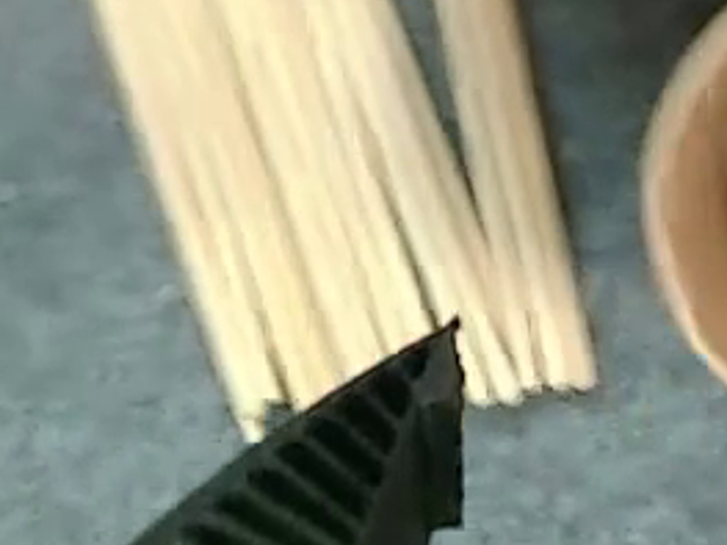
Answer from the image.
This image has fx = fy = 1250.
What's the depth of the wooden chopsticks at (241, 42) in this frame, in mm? 274 mm
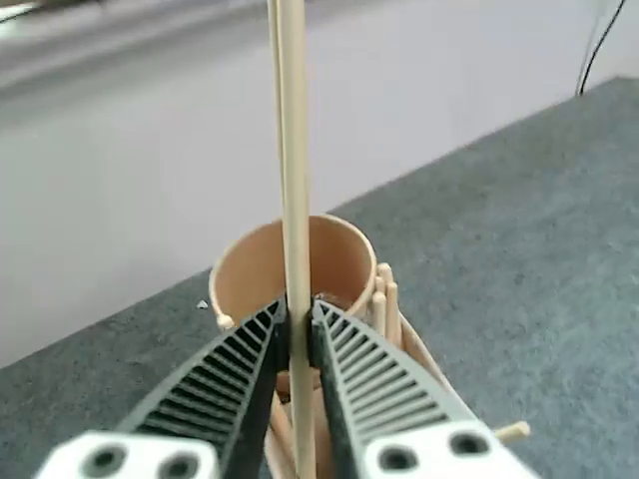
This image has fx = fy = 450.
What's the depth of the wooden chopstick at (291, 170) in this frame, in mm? 113 mm
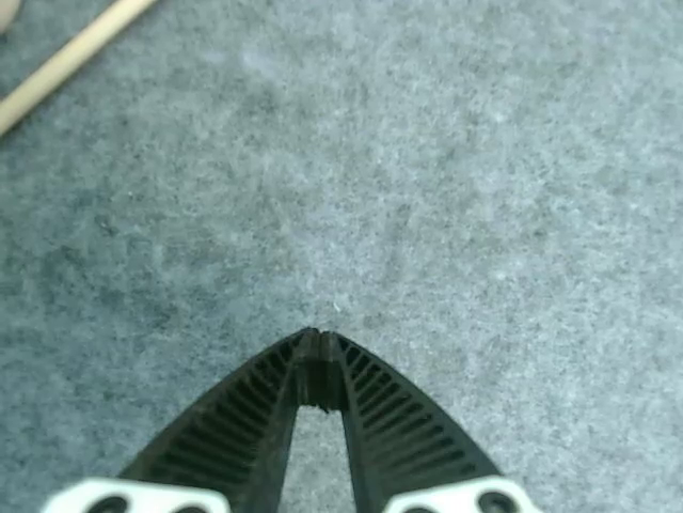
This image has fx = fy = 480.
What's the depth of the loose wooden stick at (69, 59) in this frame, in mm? 131 mm
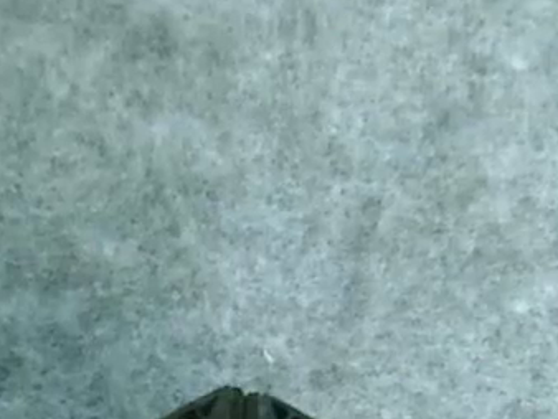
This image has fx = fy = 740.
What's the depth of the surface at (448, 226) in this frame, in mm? 143 mm
